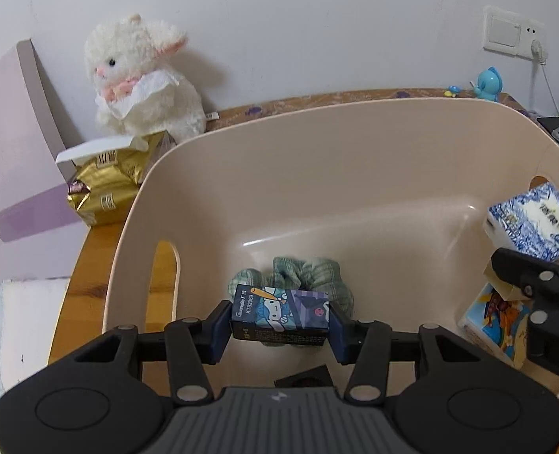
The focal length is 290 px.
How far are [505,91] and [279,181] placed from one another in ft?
1.80

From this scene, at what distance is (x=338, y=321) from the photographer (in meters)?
0.12

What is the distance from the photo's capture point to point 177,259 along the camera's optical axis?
0.20 meters

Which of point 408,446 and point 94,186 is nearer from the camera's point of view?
point 408,446

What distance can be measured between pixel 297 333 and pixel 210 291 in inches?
4.46

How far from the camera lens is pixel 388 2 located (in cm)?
33.0

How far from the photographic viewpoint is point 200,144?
199 mm

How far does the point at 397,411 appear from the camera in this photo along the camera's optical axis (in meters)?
0.05

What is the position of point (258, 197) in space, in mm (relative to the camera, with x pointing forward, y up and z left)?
(242, 24, 18)

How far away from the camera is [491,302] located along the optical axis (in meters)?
0.17

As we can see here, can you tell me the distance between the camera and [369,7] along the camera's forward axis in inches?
13.41

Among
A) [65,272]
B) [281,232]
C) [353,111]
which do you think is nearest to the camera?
[353,111]

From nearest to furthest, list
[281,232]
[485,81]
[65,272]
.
[281,232]
[485,81]
[65,272]

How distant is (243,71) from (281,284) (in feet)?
1.20

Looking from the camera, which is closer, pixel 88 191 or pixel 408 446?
pixel 408 446

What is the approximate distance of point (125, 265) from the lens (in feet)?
0.47

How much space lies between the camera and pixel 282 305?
5.57 inches

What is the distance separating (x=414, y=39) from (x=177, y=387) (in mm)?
530

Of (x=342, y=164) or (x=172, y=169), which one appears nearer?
(x=172, y=169)

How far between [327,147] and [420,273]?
0.13 metres

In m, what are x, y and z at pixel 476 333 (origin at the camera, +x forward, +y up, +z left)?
(0.167, -0.075, -0.141)

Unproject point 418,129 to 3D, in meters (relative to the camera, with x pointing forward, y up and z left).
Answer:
(0.205, 0.077, -0.109)
